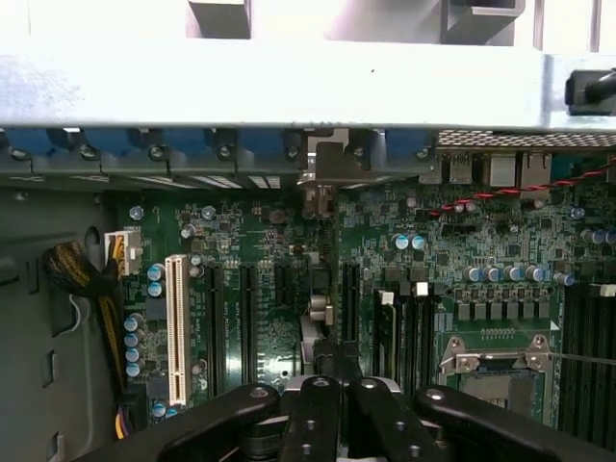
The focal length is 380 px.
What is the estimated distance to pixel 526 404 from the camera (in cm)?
24.1

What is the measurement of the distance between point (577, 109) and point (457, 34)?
18.1cm

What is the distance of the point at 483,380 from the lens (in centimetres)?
23.7

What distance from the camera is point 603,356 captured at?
24.3 centimetres

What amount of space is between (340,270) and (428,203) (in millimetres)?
67

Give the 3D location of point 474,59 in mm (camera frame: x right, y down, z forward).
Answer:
(34, -36, 77)

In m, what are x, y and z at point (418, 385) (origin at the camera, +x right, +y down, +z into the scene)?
(0.069, 0.093, 0.235)

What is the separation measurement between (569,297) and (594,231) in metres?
0.044

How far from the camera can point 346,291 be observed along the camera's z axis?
225 millimetres

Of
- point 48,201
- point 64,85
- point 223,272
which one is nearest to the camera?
point 64,85

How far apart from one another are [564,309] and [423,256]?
0.101 m

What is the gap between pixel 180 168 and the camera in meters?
0.115

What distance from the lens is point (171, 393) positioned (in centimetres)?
21.3

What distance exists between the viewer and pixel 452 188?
229 millimetres

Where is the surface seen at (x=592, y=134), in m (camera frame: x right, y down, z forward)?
(0.063, -0.022, 0.083)

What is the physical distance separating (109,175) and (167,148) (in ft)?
0.080

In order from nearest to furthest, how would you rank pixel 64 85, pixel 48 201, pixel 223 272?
pixel 64 85, pixel 48 201, pixel 223 272

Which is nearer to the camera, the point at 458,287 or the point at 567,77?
the point at 567,77

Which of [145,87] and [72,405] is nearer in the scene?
[145,87]

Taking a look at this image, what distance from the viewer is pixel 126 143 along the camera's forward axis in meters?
0.103

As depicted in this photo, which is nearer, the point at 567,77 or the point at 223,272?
the point at 567,77

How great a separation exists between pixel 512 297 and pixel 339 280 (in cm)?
11.1

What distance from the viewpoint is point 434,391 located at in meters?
0.101
